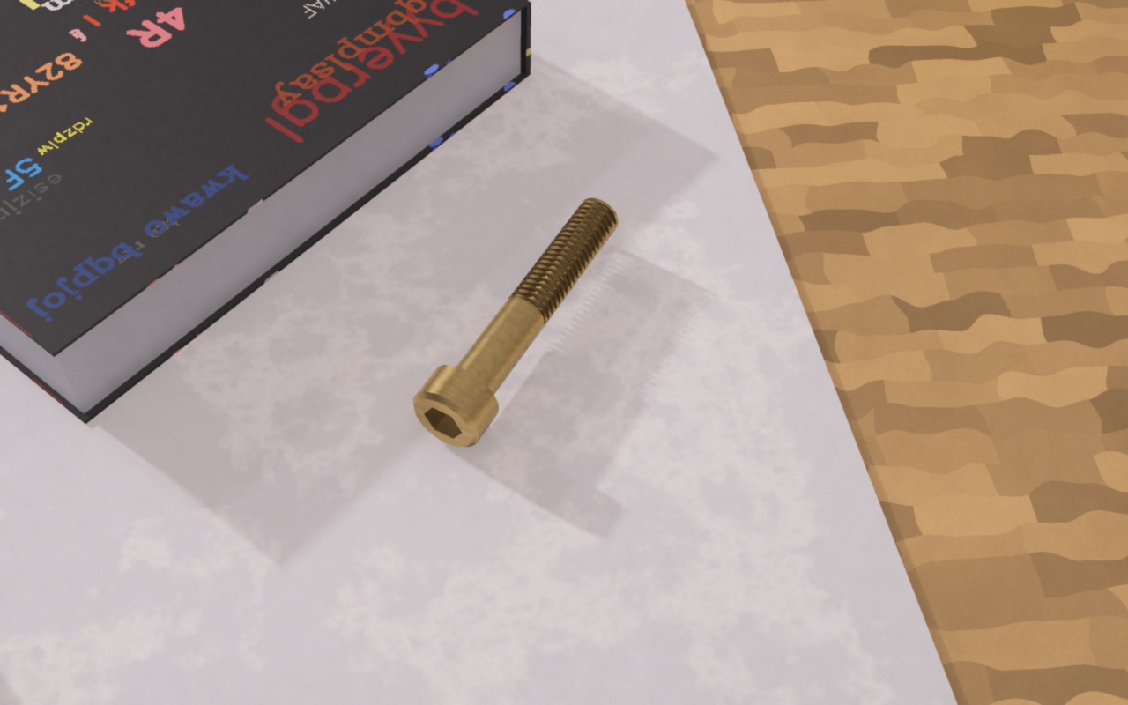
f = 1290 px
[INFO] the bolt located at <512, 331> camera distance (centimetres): 31.7
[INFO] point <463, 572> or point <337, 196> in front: point <463, 572>
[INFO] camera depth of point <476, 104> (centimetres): 38.5
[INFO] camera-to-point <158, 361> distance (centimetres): 32.5
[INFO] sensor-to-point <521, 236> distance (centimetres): 35.6
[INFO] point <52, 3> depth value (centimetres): 36.8
